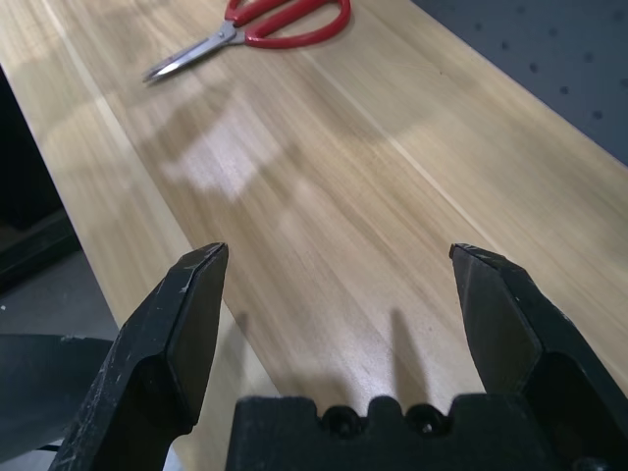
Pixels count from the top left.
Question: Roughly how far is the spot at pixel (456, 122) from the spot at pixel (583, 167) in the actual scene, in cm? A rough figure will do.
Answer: About 8cm apart.

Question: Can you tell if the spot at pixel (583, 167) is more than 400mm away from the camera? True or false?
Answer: False.

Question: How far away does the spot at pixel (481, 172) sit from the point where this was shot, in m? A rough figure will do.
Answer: It's 0.23m away.

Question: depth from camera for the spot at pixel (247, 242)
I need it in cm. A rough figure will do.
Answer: The depth is 22cm.

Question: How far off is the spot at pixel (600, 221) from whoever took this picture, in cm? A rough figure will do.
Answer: I'd say 21cm.

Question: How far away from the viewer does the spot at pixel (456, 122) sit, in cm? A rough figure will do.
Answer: 25cm or so.

